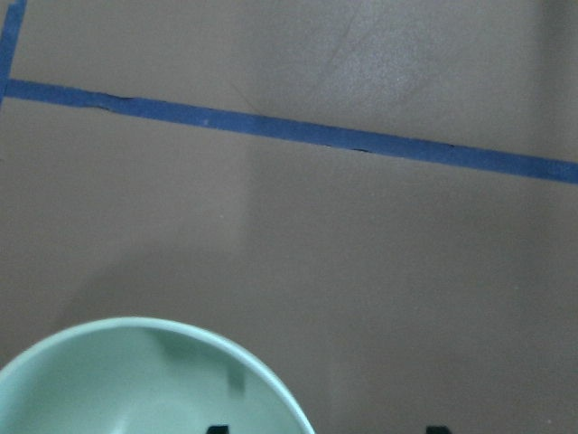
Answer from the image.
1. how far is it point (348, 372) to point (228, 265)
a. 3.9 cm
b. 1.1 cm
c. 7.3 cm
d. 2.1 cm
c.
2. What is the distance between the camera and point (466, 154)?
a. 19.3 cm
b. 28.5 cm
a.
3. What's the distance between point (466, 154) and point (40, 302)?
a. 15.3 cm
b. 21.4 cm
b.
